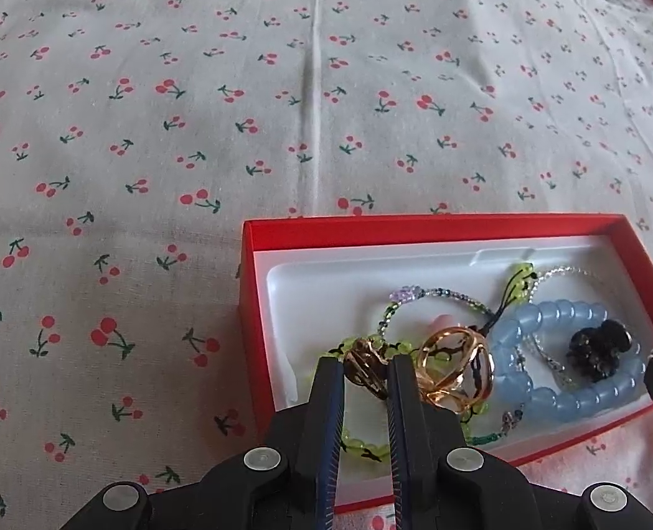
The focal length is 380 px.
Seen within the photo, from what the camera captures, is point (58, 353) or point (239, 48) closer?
point (58, 353)

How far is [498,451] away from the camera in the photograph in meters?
0.135

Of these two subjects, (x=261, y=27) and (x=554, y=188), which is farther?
(x=261, y=27)

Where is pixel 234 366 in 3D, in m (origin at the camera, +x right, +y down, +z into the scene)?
(-0.036, 0.040, 0.175)

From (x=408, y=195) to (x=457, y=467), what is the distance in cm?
18.4

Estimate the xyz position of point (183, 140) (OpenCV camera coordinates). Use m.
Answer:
(-0.077, -0.065, 0.229)

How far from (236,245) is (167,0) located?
226 mm

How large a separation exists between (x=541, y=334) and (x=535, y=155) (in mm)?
150

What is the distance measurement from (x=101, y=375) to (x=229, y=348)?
0.053 metres

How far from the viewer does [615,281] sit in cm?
18.8

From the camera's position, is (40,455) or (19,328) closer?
(40,455)

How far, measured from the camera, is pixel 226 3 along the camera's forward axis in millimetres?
300

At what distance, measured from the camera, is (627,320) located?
179 millimetres

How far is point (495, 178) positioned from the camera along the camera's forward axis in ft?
0.846

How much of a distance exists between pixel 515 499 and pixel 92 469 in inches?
5.68

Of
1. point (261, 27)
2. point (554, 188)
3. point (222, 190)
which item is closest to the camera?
point (222, 190)

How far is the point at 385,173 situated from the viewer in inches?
9.67

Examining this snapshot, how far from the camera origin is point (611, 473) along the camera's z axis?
0.173m

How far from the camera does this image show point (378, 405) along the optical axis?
144 mm

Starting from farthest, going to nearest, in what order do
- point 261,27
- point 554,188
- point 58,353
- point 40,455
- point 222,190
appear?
point 261,27
point 554,188
point 222,190
point 58,353
point 40,455

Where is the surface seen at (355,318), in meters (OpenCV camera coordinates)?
(0.010, 0.018, 0.158)

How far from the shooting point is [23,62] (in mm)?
242

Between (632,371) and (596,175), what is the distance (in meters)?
0.171
